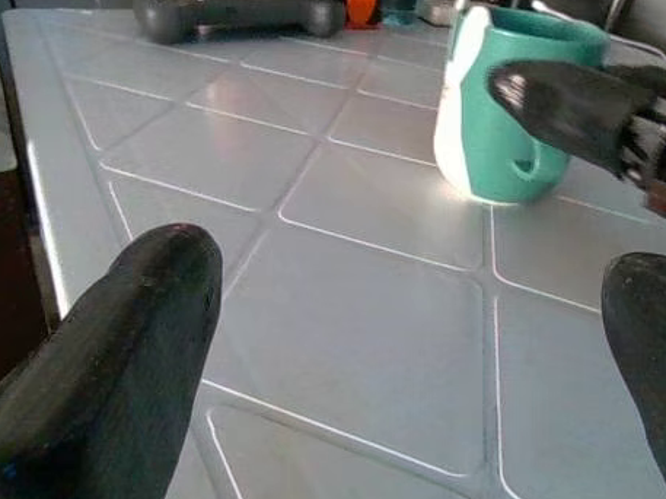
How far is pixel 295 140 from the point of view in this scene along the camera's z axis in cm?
37.8

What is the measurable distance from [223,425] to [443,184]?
0.211 metres

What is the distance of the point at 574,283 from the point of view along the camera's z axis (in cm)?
27.2

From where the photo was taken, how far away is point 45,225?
0.279 m

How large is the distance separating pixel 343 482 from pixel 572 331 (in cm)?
12.3

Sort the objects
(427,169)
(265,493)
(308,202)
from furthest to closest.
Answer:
1. (427,169)
2. (308,202)
3. (265,493)

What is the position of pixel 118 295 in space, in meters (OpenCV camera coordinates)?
(-0.026, 0.006, 0.076)

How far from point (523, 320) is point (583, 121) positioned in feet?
0.284

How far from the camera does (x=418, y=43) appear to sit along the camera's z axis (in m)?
0.641

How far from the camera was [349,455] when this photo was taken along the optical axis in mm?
180

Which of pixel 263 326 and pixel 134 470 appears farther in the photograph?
pixel 263 326

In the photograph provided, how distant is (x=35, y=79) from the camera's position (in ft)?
1.410

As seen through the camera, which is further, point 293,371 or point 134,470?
point 293,371

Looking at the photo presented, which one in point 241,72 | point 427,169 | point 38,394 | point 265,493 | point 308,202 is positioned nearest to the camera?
point 38,394

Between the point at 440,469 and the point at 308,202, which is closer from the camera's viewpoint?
the point at 440,469

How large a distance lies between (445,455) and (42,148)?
0.917 feet

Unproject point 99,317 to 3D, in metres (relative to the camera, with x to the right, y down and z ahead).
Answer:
(-0.027, 0.008, 0.072)

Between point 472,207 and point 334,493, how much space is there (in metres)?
0.197

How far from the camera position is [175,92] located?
432 mm

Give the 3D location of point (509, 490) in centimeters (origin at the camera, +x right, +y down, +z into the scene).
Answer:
(5.2, 7.1, 17.5)

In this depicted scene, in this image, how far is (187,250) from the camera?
9.0 centimetres

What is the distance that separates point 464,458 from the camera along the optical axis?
0.184 meters

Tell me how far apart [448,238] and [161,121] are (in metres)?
0.204
